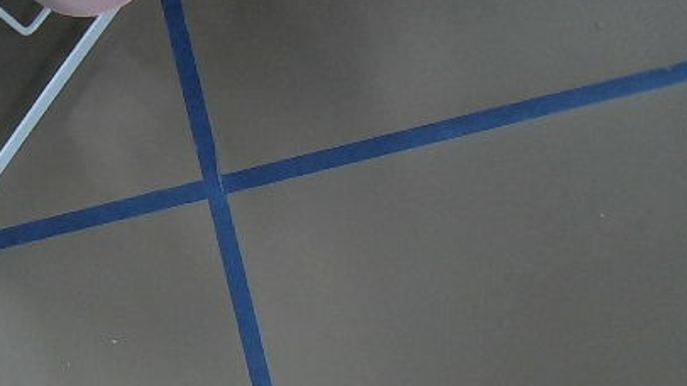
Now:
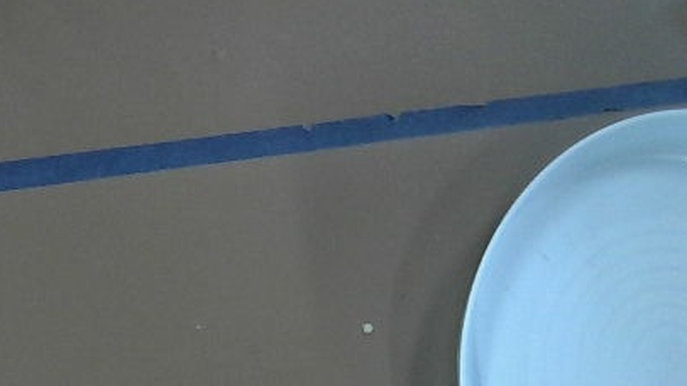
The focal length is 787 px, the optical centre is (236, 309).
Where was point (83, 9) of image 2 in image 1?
[505, 6]
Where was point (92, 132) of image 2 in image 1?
[518, 89]
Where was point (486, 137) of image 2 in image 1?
out of view
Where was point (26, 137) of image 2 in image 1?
[475, 98]
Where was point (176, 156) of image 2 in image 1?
[577, 98]
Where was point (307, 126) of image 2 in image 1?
[666, 67]
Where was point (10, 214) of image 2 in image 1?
[470, 149]
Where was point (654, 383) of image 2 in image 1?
out of view
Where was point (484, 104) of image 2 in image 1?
out of view
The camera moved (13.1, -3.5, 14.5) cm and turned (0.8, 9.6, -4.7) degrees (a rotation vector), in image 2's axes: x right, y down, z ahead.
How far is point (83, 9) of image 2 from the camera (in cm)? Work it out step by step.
Match in image 1: (505, 6)
Lens distortion: small
Without the rotation = (505, 6) rotated by (-0.8, -9.6, 4.7) degrees = (386, 48)
Shift in x = 386 − 83 = 303 px
Pixels from centre = 386 − 236 = 150 px
Depth = (focal length × move right − pixels from centre × move ahead) / shift = (787 × 13.1 − 150 × 14.5) / 303 = (10309.7 − 2175) / 303 = 8134.7 / 303 = 26.8 cm
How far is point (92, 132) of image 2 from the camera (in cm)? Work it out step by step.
Match in image 1: (518, 89)
Lens distortion: small
Without the rotation = (518, 89) rotated by (-0.8, -9.6, 4.7) degrees = (391, 128)
Shift in x = 391 − 92 = 299 px
Pixels from centre = 391 − 236 = 155 px
Depth = (focal length × move right − pixels from centre × move ahead) / shift = (787 × 13.1 − 155 × 14.5) / 299 = (10309.7 − 2247.5) / 299 = 8062.2 / 299 = 27.0 cm
